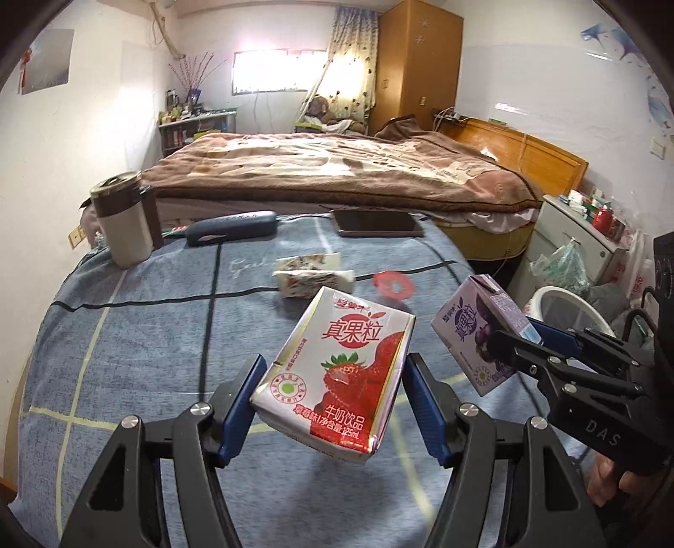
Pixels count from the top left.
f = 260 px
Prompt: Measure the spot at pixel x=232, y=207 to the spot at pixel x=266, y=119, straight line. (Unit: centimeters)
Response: ~227.5 cm.

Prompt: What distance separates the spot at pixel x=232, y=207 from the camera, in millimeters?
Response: ~631 mm.

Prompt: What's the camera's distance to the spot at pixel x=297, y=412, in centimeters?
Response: ~8.8 cm.

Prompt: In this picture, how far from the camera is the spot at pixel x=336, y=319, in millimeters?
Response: ~119 mm.

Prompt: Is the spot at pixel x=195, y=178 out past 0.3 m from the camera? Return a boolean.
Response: True

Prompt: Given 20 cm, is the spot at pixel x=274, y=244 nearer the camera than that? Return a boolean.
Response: False

